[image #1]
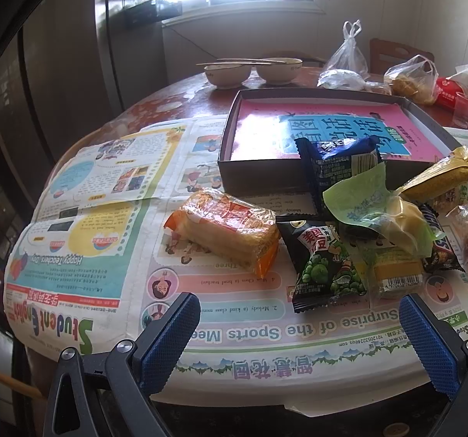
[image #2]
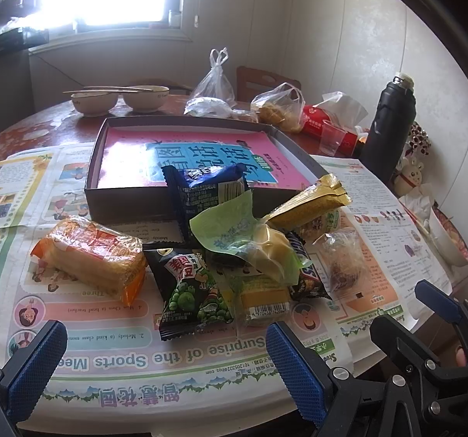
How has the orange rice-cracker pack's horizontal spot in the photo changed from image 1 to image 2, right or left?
Left
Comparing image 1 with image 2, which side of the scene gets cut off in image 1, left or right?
Right
